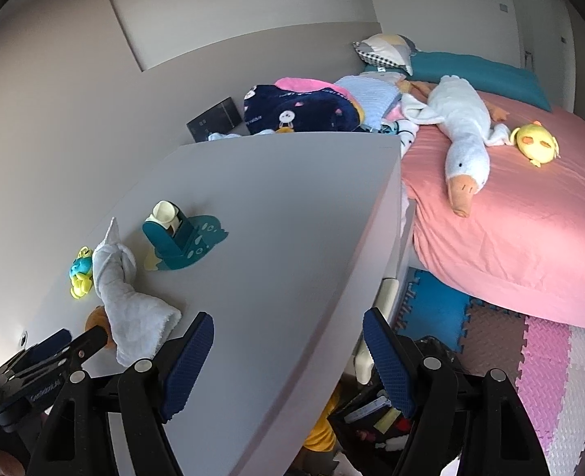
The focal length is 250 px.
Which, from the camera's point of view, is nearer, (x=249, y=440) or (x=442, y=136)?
(x=249, y=440)

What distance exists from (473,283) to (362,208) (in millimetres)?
747

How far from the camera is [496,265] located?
57.9 centimetres

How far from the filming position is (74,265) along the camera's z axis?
0.819 ft

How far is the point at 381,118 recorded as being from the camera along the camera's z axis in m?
0.691

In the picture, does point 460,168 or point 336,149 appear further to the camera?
point 460,168

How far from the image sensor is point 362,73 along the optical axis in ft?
4.620

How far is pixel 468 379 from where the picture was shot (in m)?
0.064

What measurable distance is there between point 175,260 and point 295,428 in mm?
193

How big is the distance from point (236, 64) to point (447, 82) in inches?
33.08

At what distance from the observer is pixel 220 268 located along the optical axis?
0.681ft

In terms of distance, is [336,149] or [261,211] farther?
[336,149]

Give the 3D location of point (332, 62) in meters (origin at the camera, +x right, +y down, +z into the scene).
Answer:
(0.209, -0.911, 1.051)

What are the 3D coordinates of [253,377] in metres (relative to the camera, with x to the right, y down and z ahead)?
(-0.024, 0.086, 0.136)

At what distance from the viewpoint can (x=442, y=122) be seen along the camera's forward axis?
702mm

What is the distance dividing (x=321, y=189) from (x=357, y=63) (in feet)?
5.282

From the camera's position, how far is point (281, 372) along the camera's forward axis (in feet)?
0.440

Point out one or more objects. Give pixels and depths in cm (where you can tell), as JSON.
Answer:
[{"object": "pink bed", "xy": [512, 229]}, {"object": "plush goose", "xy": [464, 138], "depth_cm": 55.6}, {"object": "towel", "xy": [125, 294], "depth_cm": 18.0}]
